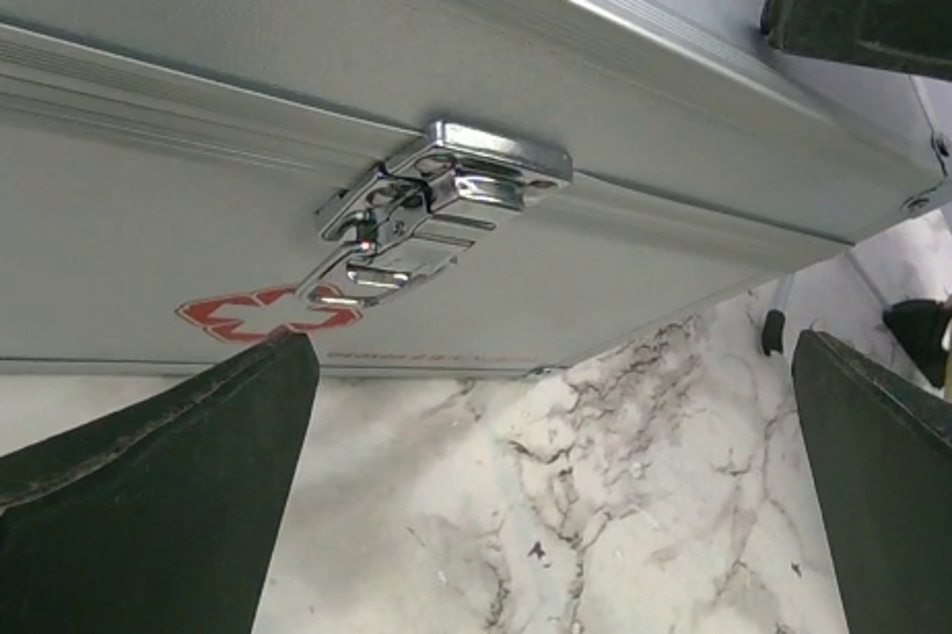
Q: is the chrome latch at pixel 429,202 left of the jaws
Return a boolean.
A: True
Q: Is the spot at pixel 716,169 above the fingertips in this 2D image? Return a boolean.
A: True.
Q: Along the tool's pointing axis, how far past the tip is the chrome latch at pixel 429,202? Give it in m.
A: Close to 0.011 m.
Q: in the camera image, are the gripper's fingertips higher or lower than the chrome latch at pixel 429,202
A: The gripper's fingertips are lower in the camera image.
